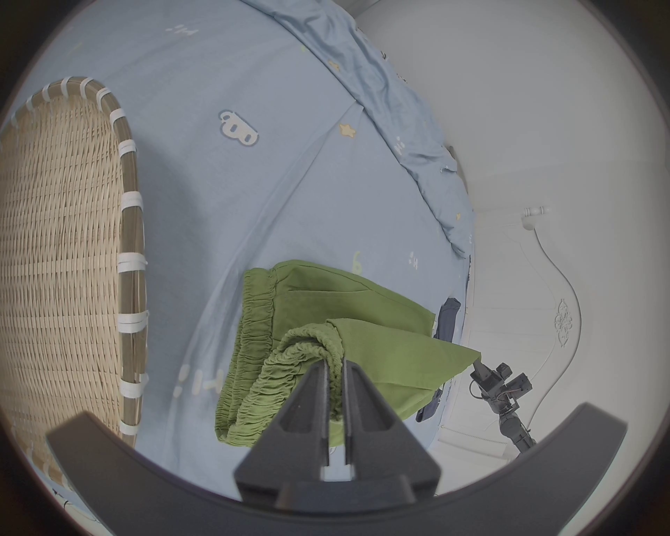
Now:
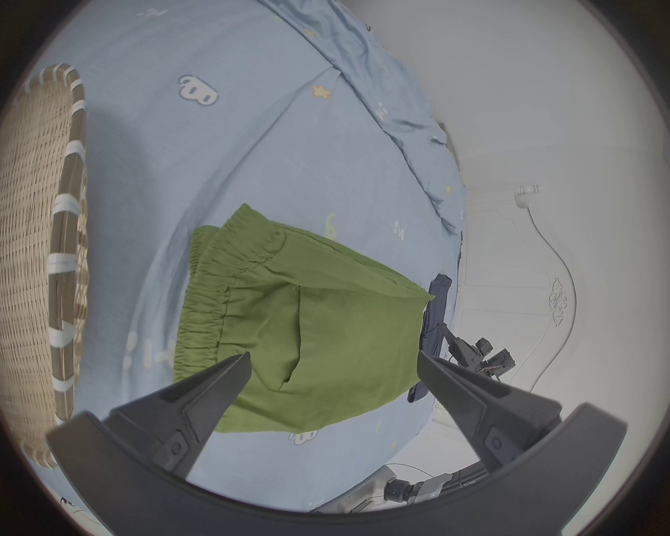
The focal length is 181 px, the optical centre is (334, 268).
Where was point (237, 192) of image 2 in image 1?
[280, 235]
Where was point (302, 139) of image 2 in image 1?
[333, 181]
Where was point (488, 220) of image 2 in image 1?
[495, 242]
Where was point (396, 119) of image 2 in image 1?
[412, 153]
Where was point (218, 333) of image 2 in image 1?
[268, 364]
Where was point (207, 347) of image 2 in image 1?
[258, 377]
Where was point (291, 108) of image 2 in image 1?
[324, 149]
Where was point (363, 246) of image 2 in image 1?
[383, 279]
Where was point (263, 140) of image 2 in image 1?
[302, 184]
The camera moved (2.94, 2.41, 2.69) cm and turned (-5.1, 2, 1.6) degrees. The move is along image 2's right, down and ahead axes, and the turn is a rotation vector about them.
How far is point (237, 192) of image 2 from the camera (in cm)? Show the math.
In image 1: (280, 235)
Lens distortion: too large to triangulate
Depth by eye ≈ 15.5 cm
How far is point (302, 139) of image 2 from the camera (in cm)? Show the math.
In image 1: (333, 181)
Lens distortion: too large to triangulate
Depth by eye ≈ 20.4 cm
